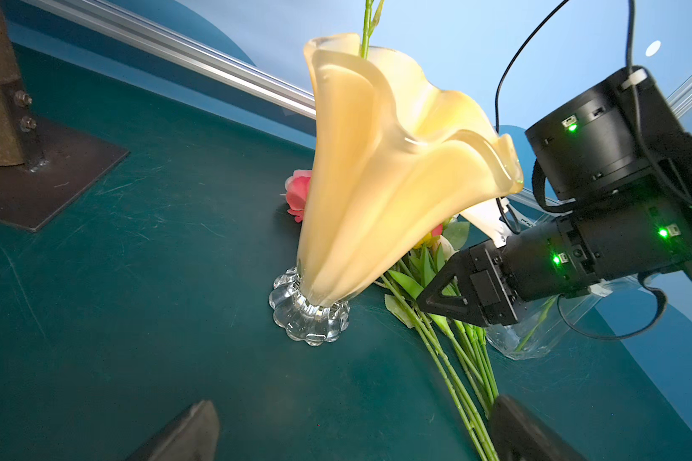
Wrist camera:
Q: Is the rose seen at (x=297, y=185) left or right of the robot hand? Tell me briefly.
A: Left, judging by the image.
Q: Suppose you drive the end effector forward by 40cm. Would you still come up short of the dark base plate seen at (x=19, y=197)? Return a boolean.
A: false
Q: How far to the left or right of where the gripper is pointing is the dark base plate seen at (x=19, y=197)? Tell me briefly.
A: It's 28.5cm to the left.
